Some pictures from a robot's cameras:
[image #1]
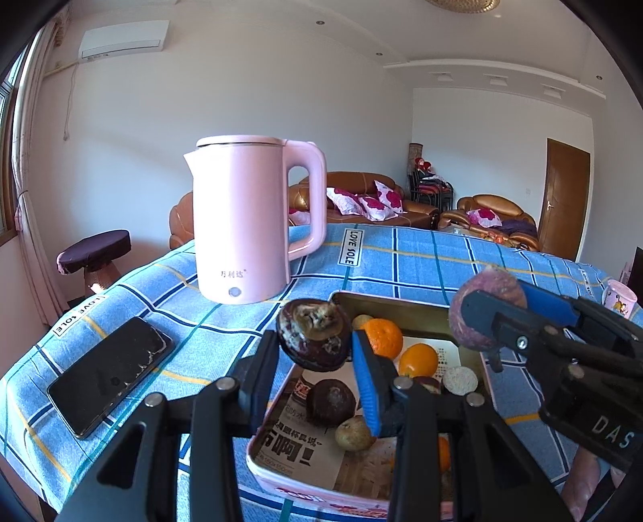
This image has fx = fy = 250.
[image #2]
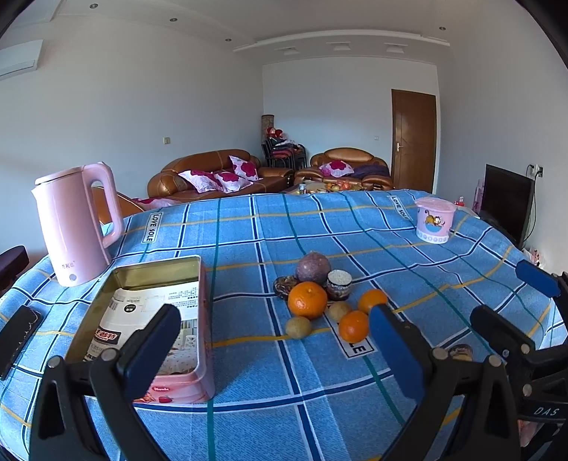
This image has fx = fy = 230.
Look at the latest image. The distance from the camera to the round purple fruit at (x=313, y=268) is 0.293 meters.
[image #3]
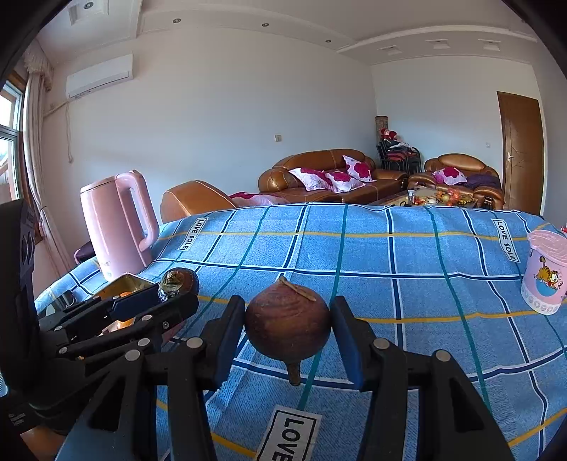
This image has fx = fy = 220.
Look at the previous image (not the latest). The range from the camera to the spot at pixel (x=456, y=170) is 2.868 meters.
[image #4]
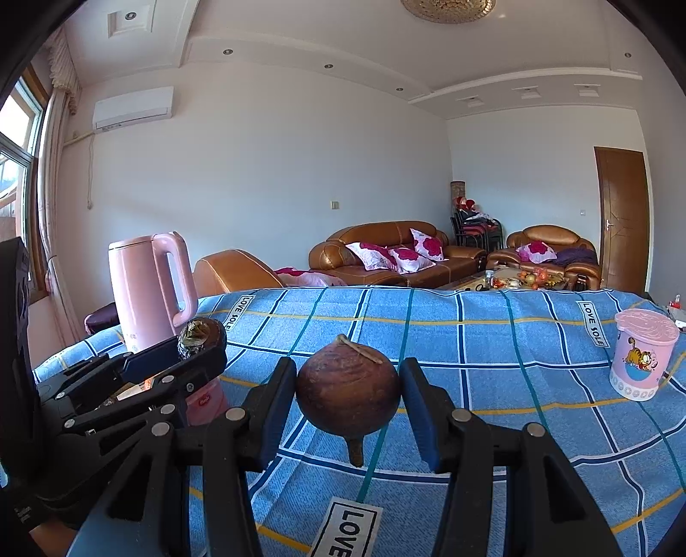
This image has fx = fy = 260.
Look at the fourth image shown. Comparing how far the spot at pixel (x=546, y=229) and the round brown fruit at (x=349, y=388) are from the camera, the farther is the spot at pixel (x=546, y=229).
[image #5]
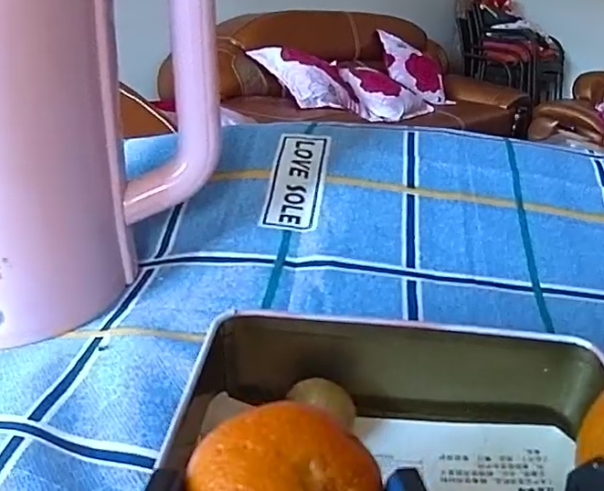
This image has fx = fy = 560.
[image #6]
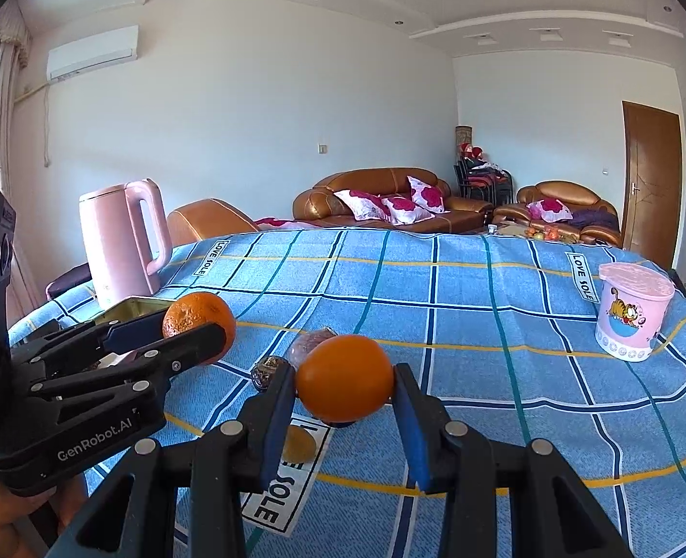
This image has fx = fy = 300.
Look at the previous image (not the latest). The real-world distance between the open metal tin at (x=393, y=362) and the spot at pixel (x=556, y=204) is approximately 0.231 meters.
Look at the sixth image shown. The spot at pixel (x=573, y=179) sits 2.824 meters from the camera.
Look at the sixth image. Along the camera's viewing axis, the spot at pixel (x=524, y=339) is 0.262 meters out.
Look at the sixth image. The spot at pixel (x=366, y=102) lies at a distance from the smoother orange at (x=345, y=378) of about 3.463 meters.
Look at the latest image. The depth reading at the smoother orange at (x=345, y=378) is 0.104 meters.
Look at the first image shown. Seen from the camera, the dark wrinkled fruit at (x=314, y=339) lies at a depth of 0.110 meters.
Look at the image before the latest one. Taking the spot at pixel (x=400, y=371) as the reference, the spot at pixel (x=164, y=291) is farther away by 0.095 meters.
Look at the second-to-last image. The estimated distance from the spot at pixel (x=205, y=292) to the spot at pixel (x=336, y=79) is 2.198 meters.
